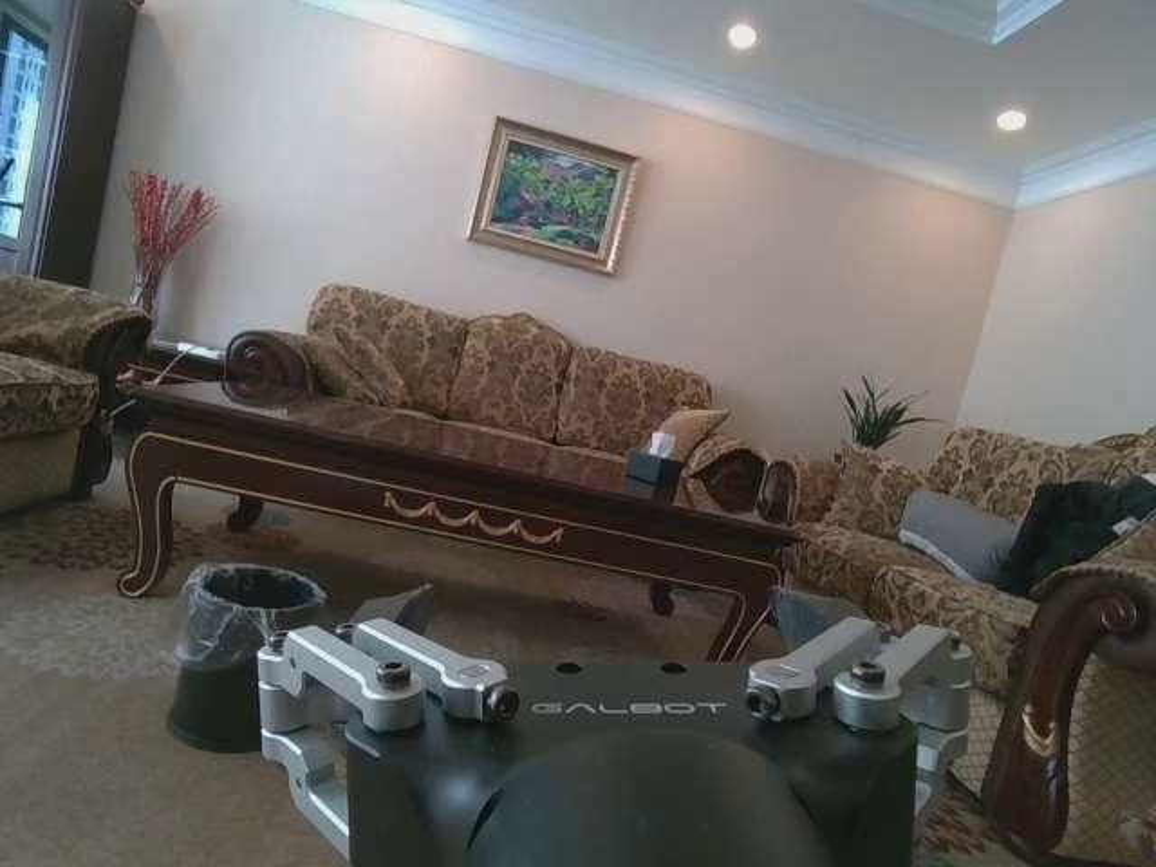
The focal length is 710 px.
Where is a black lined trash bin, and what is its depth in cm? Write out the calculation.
Pixel: (237, 652)
Opposite edges: (234, 752), (258, 566)
Size in pixels = √((258 − 234)² + (752 − 566)²) = 188 px
Actual size ≈ 33.6 cm
Distance = focal length × actual size ÷ size in pixels = 710 × 33.6 ÷ 188 = 126.9 cm
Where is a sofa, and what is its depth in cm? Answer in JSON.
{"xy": [490, 387], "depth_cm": 344.0}
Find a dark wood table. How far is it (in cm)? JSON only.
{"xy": [454, 490], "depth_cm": 174.6}
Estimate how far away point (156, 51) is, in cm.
341.4
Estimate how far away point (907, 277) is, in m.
3.936
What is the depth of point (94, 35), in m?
3.114
